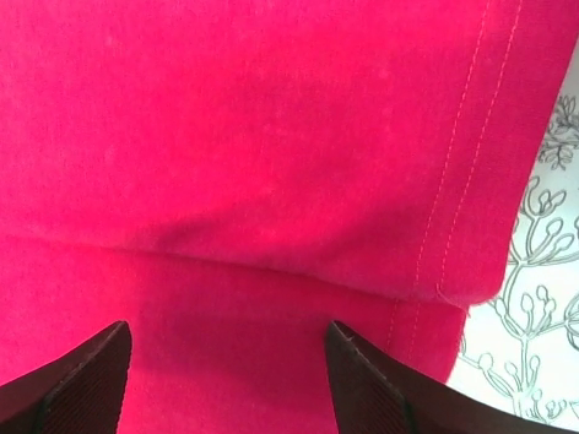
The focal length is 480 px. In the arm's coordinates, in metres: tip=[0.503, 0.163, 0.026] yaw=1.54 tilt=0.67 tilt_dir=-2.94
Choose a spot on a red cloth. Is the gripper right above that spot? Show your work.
Red cloth: at (228, 161)
Going straight down, the gripper lands at: (233, 320)
Offset right in the picture ≈ 0.000 m
Offset up in the picture ≈ 0.051 m
Picture right, in the arm's axes = (cos(yaw), sin(yaw)) = (cos(1.54), sin(1.54)) = (0.031, 1.000)
Picture up, in the arm's axes = (-sin(yaw), cos(yaw)) = (-1.000, 0.031)
Move = offset right × picture right + offset up × picture up = 0.000 × (0.031, 1.000) + 0.051 × (-1.000, 0.031) = (-0.051, 0.002) m
Goal = tip + move = (0.503, 0.163) + (-0.051, 0.002) = (0.452, 0.165) m
Distance to move = √((-0.051)² + 0.002²) = 0.051 m
Lined up (within 0.02 m)? 0.051 ≥ 0.02, so no
